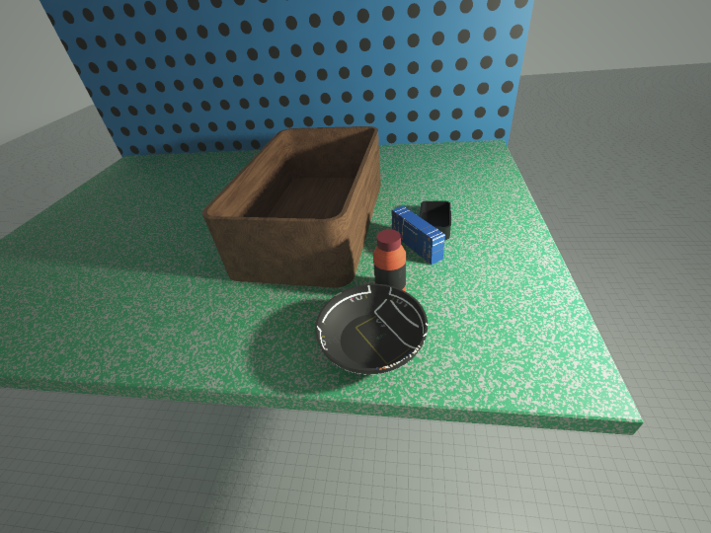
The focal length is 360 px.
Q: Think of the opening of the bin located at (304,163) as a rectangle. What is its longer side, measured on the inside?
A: about 13.1 inches
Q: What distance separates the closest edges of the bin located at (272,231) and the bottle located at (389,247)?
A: about 1.5 inches
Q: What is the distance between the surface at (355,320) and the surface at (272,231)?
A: about 6.4 inches
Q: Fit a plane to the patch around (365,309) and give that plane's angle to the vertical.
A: about 58 degrees
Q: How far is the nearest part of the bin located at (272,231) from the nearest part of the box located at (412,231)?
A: about 1.7 inches
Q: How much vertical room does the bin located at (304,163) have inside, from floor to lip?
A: about 4.2 inches
